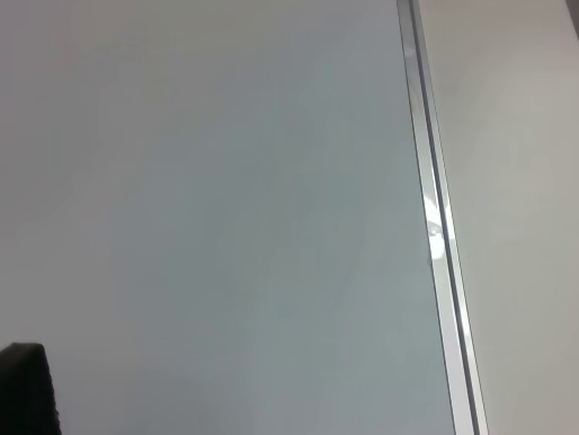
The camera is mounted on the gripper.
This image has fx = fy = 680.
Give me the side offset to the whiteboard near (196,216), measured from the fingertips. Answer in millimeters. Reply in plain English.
With respect to the gripper tips, the lateral displacement of the whiteboard near (196,216) is 76mm left.
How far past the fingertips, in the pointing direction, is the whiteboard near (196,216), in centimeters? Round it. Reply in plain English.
Depth-wise, along the approach, the whiteboard near (196,216) lies in front of the fingers by 30cm.
